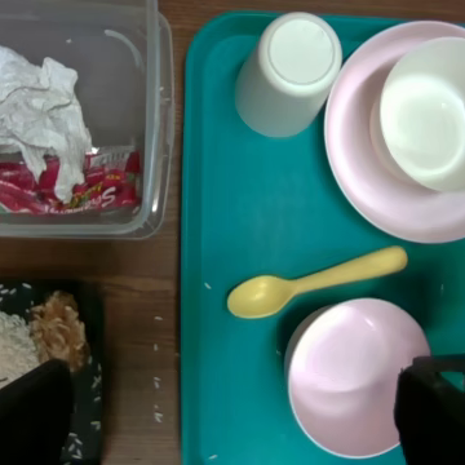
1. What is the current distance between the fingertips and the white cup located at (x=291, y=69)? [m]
0.231
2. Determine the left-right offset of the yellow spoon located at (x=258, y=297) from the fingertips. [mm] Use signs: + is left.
-18
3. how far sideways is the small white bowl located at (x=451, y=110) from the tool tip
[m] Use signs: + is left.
-0.191
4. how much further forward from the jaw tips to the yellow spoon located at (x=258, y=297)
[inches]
8.6
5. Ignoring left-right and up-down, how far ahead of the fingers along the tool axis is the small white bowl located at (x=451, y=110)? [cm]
31.3
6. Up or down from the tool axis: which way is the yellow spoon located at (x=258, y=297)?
down
